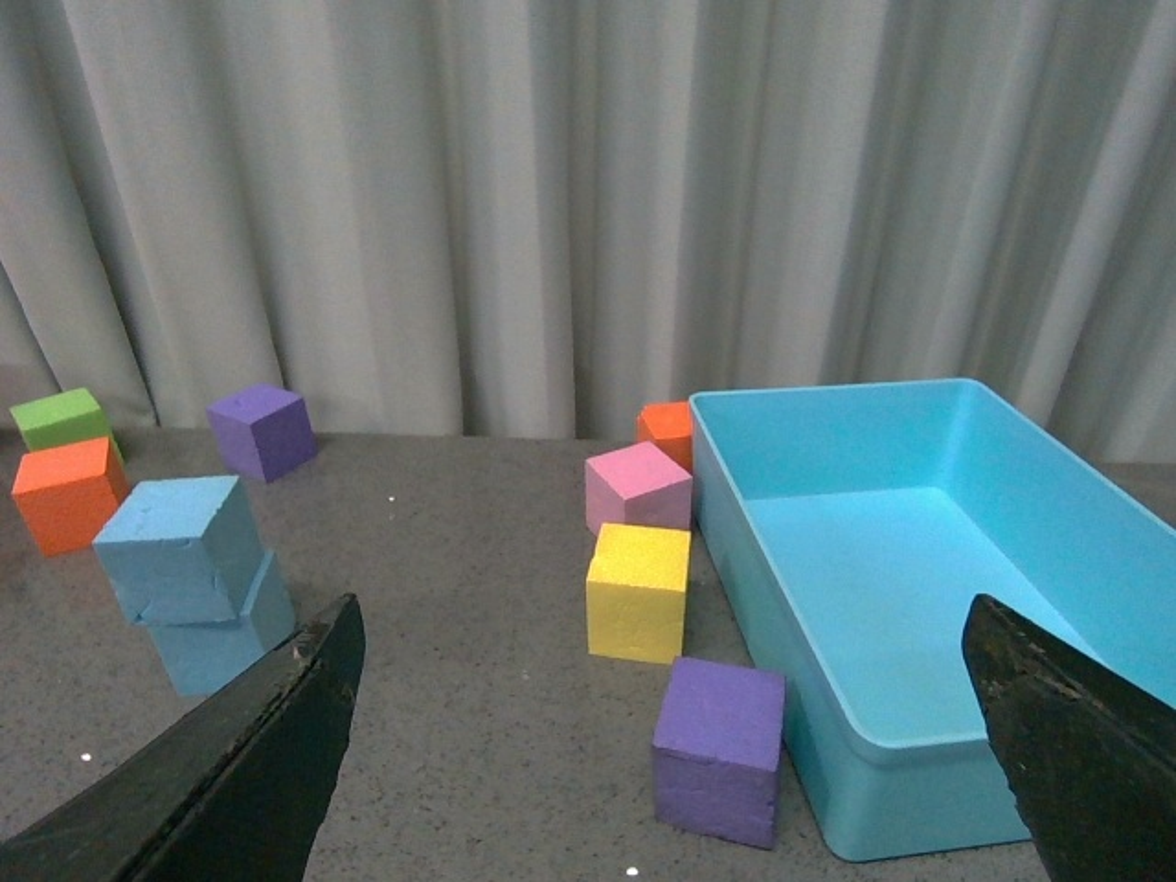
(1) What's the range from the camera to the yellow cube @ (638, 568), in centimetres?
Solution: 43.0 centimetres.
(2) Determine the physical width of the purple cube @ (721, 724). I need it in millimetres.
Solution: 56 millimetres.
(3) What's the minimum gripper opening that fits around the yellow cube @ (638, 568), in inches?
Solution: 2.2 inches.
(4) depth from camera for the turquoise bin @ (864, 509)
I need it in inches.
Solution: 23.0 inches.
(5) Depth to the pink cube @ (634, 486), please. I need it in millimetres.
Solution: 512 millimetres.
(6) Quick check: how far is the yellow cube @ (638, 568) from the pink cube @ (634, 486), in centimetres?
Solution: 9.3 centimetres.
